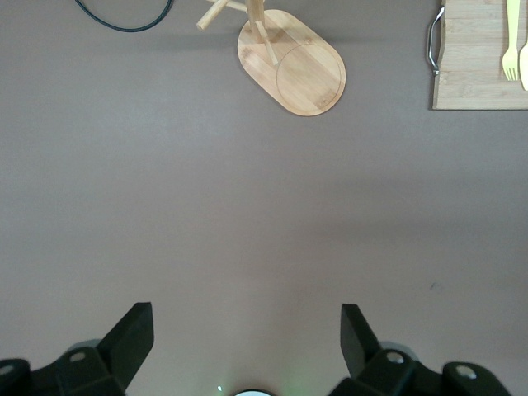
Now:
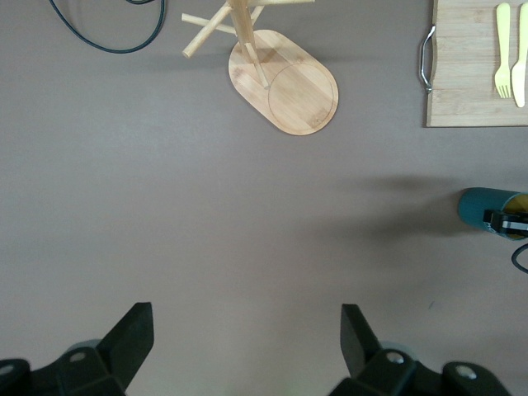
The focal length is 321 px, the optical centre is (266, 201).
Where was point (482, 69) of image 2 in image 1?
[490, 52]
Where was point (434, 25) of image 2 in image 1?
[443, 7]
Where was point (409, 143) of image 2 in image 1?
[415, 126]
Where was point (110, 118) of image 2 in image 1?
[119, 97]
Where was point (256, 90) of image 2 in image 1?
[265, 70]
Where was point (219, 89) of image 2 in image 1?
[228, 69]
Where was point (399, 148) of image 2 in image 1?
[405, 130]
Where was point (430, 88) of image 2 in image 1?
[437, 70]
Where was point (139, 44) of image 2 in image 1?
[149, 23]
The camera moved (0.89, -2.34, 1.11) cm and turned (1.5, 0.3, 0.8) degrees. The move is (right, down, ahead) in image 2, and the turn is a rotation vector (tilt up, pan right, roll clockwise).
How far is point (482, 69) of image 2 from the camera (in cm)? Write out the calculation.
Match in image 1: (490, 52)
Lens distortion: small
With the camera's turn undone = (490, 52) rotated by (-1.5, -0.3, -0.8) degrees = (483, 60)
Parallax in y = 60 - 69 = -9 px, too small to triangulate
Depth ~ 56.9 cm
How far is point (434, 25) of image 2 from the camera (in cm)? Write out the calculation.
Match in image 1: (443, 7)
Lens distortion: small
With the camera's turn undone = (443, 7) rotated by (-1.5, -0.3, -0.8) degrees = (436, 16)
Parallax in y = 16 - 25 = -9 px, too small to triangulate
Depth ~ 56.2 cm
